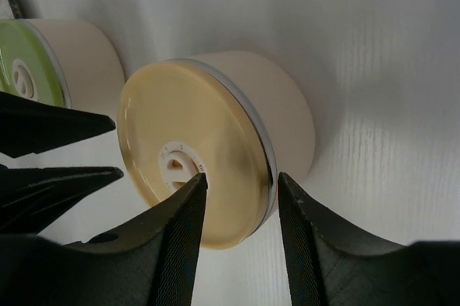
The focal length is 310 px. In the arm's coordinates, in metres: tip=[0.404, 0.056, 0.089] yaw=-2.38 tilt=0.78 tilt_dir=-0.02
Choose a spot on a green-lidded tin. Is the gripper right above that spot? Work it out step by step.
Green-lidded tin: pixel (31, 64)
Spot straight below the gripper: (244, 175)
Error right in the picture ~ -0.224 m
Error up in the picture ~ 0.037 m
Picture right, in the arm's axes = (cos(yaw), sin(yaw)) = (cos(-2.38), sin(-2.38)) = (-0.724, -0.690)
Picture up, in the arm's axes = (-sin(yaw), cos(yaw)) = (0.690, -0.724)
Move = error right * picture right + error up * picture up = -0.224 * (-0.724, -0.690) + 0.037 * (0.690, -0.724) = (0.188, 0.128) m
New position = tip + move = (0.404, 0.056) + (0.188, 0.128) = (0.592, 0.184) m
Length of the move = sqrt(0.188**2 + 0.128**2) = 0.227 m
Lined up (within 0.02 m)? 0.227 >= 0.02, so no
